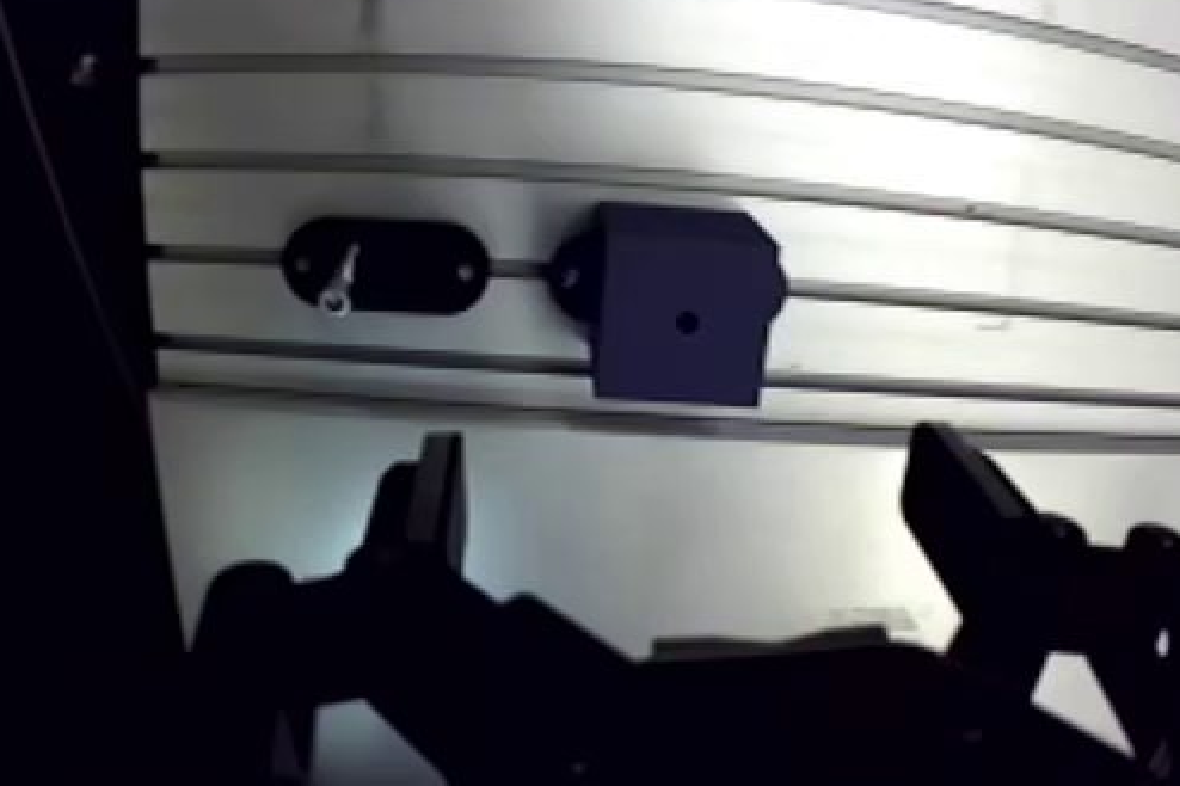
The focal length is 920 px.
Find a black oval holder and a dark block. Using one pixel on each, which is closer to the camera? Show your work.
Black oval holder: pixel (397, 266), depth ≈ 44.3 cm
Dark block: pixel (679, 306), depth ≈ 38.6 cm
Depths: 38.6 < 44.3
Closer: dark block
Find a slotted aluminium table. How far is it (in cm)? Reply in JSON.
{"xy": [999, 199], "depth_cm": 43.1}
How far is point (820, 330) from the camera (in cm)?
46.0
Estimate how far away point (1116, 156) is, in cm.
41.8
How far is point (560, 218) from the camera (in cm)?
44.7
